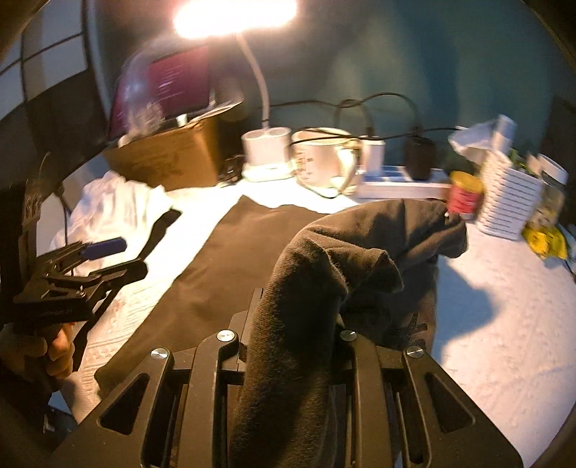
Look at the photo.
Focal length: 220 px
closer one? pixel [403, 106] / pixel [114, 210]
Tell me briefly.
pixel [403, 106]
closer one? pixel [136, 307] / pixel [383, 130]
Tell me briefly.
pixel [136, 307]
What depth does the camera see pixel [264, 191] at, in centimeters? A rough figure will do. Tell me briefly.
37 cm or so.
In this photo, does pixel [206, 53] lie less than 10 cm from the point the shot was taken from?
no
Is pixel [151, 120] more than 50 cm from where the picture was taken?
no
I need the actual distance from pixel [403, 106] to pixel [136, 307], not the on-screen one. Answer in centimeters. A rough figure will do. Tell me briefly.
Best guess: 47 cm.
